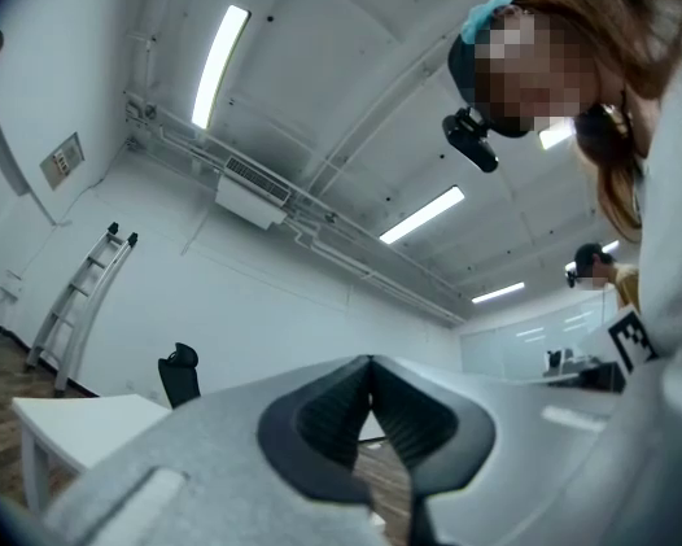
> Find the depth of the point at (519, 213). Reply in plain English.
The depth at the point at (519, 213) is 255 centimetres.
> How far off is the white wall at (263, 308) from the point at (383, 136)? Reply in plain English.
The distance of the point at (383, 136) from the white wall at (263, 308) is about 268 centimetres.
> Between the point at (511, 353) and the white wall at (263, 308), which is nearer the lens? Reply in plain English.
Of the white wall at (263, 308) and the point at (511, 353), the camera is closer to the white wall at (263, 308).
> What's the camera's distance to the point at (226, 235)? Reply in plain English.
The point at (226, 235) appears at a camera distance of 257 centimetres.
